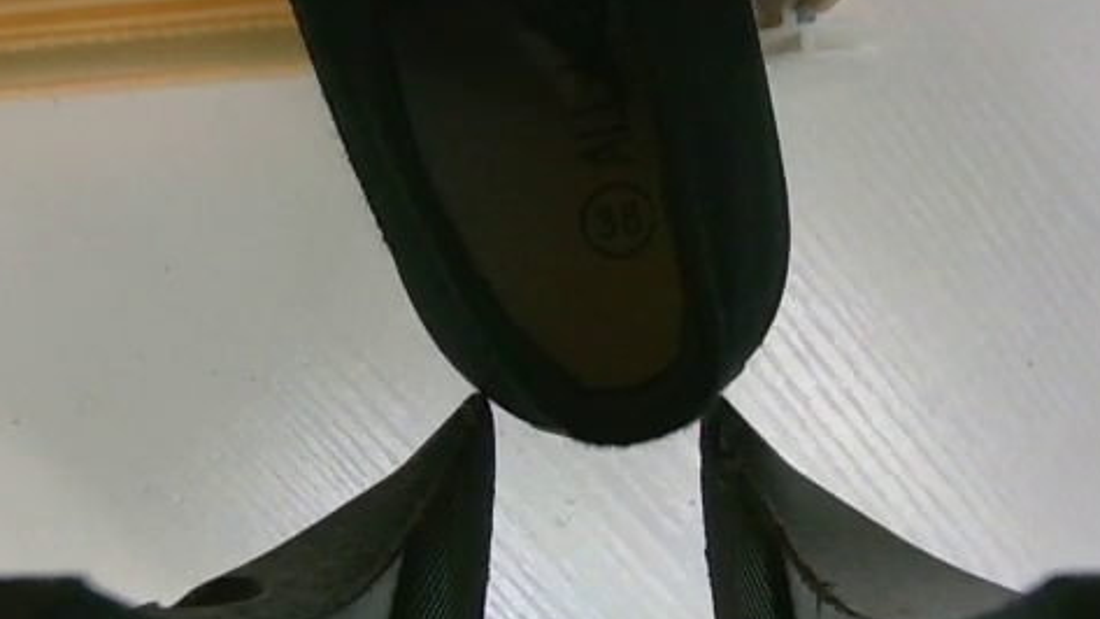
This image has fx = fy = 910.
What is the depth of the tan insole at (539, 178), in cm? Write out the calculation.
Actual span: about 3.1 cm
Edges: (453, 222), (653, 122)
Apparent span = sqrt((653 - 453)^2 + (222 - 122)^2) = 224 px
Depth = focal length * actual span / apparent span = 910 * 3.1 / 224 = 12.6 cm
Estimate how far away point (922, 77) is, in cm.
20.1
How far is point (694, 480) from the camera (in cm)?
21.1
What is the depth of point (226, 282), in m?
0.205
